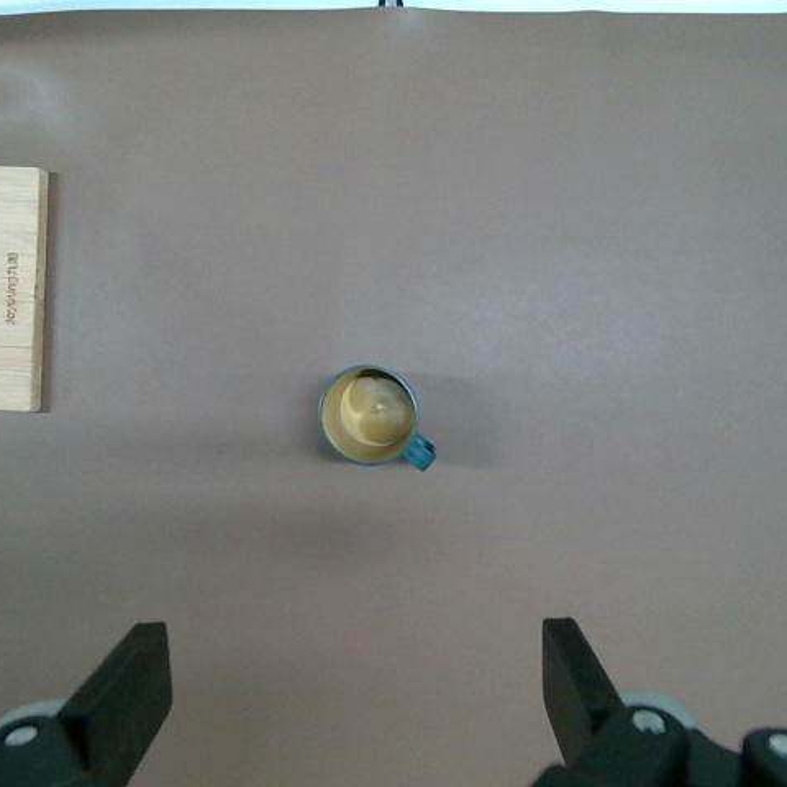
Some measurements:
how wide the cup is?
0.088m
